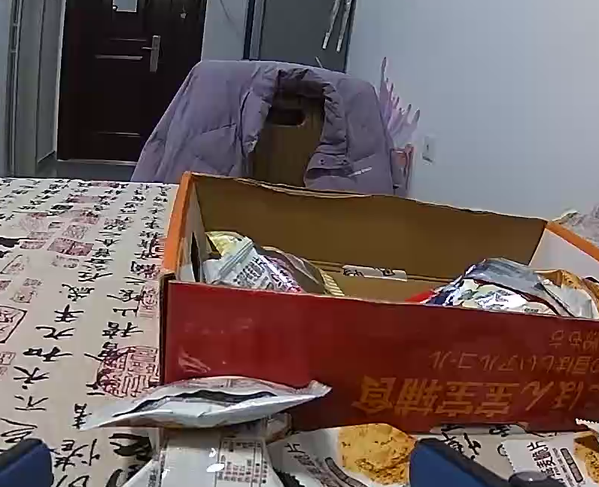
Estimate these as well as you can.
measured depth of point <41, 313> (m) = 0.32
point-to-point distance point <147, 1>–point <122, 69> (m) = 0.64
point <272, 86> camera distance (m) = 1.24
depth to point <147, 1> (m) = 4.37
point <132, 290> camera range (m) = 0.38
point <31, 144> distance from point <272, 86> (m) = 3.29
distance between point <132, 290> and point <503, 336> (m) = 0.25
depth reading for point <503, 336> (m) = 0.25
